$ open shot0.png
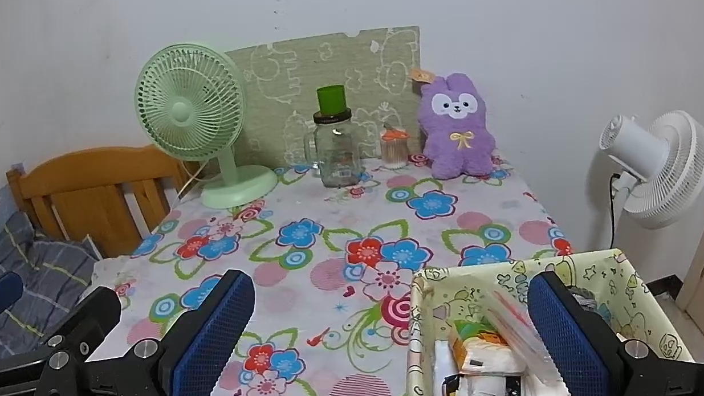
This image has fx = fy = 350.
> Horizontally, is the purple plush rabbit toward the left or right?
right
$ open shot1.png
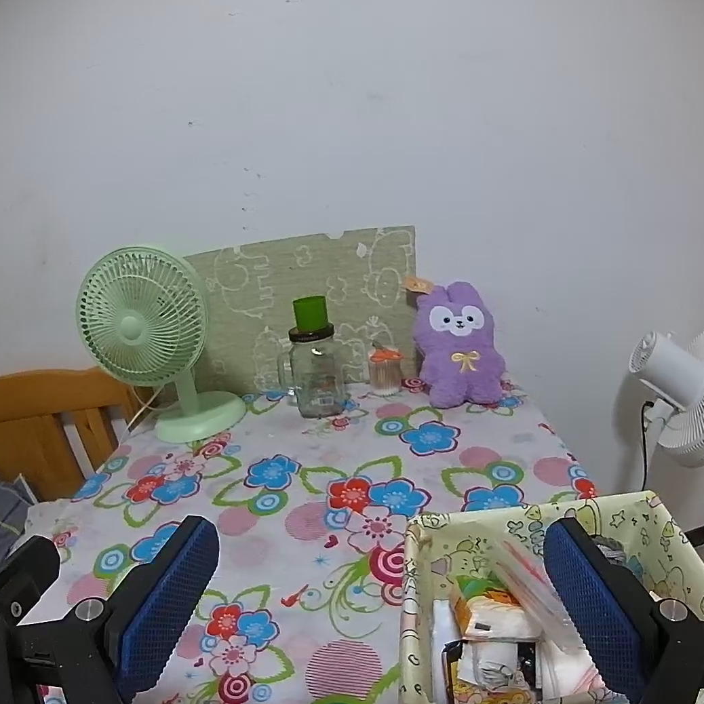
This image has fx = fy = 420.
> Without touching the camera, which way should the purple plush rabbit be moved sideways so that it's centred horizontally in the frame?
left
